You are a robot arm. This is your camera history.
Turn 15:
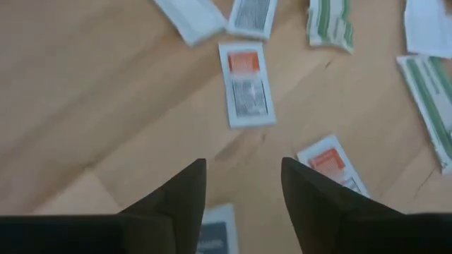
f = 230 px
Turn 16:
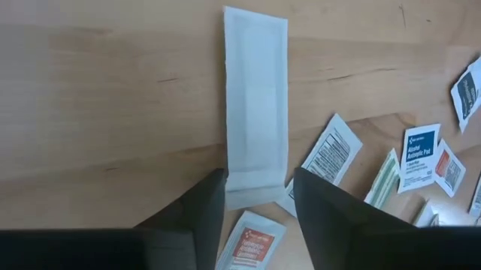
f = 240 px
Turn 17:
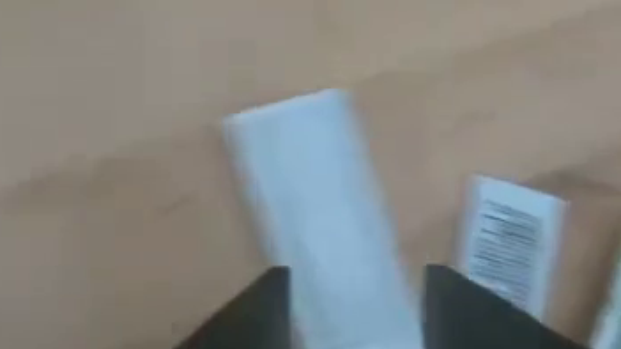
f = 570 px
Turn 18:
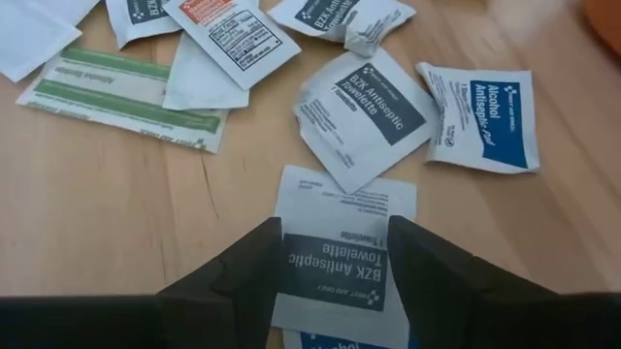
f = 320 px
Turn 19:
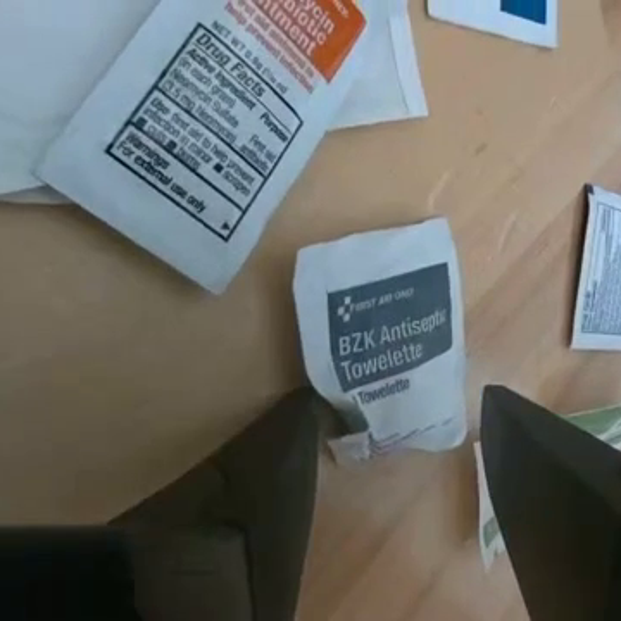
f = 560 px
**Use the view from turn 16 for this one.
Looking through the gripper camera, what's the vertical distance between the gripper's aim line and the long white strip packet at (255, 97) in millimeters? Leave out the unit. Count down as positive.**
-33

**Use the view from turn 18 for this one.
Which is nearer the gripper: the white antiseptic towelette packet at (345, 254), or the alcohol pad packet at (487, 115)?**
white antiseptic towelette packet

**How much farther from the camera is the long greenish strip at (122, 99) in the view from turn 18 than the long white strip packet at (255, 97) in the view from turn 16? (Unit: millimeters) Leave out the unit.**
21

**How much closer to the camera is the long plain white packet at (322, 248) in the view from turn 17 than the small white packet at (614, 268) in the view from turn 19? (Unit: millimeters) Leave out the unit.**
24

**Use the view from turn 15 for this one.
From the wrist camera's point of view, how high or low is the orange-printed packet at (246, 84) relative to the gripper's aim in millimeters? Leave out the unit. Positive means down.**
-29

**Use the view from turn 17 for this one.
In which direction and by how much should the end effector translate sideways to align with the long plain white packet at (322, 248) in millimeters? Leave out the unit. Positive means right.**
-7

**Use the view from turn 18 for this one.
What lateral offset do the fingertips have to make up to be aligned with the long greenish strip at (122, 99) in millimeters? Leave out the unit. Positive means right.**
-88

